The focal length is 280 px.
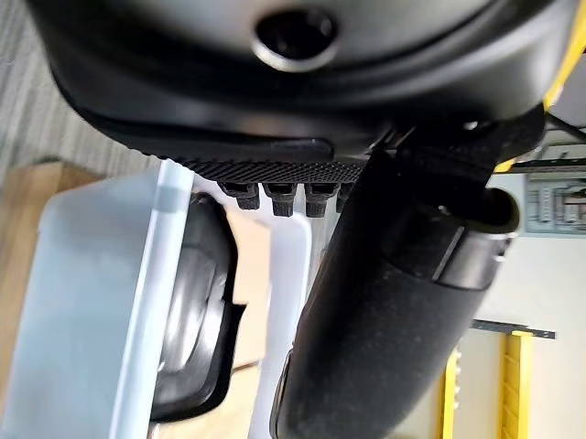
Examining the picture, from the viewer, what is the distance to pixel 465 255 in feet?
0.20

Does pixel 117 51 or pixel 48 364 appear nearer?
pixel 117 51

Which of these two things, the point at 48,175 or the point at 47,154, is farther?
the point at 47,154

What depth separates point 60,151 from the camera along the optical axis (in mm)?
560

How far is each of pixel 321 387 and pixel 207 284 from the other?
353 millimetres

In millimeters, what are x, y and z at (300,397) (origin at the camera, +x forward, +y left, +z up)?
(86, 1, -52)

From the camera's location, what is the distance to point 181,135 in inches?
2.55

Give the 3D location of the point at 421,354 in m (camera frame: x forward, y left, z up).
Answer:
(0.073, -0.031, -0.033)

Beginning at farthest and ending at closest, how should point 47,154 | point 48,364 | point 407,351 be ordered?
1. point 47,154
2. point 48,364
3. point 407,351

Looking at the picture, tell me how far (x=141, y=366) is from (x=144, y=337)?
0.03 metres

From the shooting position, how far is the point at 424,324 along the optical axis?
0.226ft

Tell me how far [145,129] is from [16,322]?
1.687 feet

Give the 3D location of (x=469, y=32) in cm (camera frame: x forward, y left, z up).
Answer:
(4.6, -2.7, 3.3)

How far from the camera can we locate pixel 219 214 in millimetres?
433

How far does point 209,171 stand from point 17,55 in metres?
0.70

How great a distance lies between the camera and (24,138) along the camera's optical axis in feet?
1.65

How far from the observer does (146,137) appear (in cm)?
6.5

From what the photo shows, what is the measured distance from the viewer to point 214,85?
5.5 centimetres

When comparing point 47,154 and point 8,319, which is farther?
point 47,154

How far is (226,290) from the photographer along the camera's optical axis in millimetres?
428

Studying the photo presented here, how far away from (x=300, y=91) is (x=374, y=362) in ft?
0.23

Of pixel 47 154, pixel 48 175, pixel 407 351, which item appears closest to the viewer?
pixel 407 351
